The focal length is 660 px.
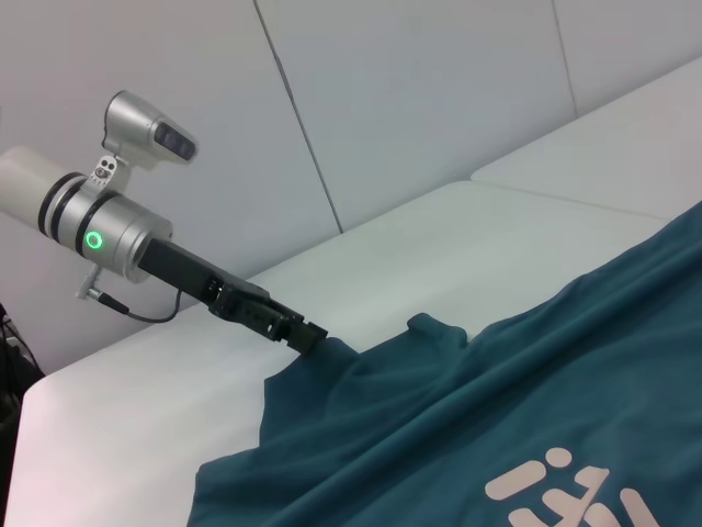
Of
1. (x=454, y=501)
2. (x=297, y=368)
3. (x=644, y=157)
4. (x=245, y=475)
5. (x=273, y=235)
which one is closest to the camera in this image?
(x=454, y=501)

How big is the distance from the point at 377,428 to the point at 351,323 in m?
0.187

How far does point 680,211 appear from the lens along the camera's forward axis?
585 millimetres

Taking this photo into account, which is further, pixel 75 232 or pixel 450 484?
pixel 75 232

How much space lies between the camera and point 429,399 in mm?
446

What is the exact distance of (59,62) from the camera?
0.695m

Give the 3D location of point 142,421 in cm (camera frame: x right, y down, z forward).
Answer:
(-19.0, 13.6, 59.0)

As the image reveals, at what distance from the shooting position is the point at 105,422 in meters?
0.612

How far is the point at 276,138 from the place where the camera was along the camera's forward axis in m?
0.805

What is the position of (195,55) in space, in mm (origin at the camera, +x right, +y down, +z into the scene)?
(-179, -234, 743)

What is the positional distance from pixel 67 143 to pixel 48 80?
0.216 feet

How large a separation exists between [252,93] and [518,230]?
0.345m

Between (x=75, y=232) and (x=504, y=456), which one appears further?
(x=75, y=232)

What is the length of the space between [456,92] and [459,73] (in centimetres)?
2.5

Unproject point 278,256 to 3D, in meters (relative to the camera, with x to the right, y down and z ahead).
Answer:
(-0.102, -0.013, 0.848)

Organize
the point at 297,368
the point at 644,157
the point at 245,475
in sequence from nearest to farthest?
the point at 245,475 → the point at 297,368 → the point at 644,157

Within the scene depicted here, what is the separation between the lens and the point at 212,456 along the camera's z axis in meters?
0.502

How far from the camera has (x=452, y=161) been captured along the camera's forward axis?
0.898m

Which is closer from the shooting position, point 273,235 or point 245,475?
point 245,475

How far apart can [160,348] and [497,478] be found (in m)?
0.464

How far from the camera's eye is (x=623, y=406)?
38.4cm

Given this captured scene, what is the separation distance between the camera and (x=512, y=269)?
0.599 meters

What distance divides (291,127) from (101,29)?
0.752 ft
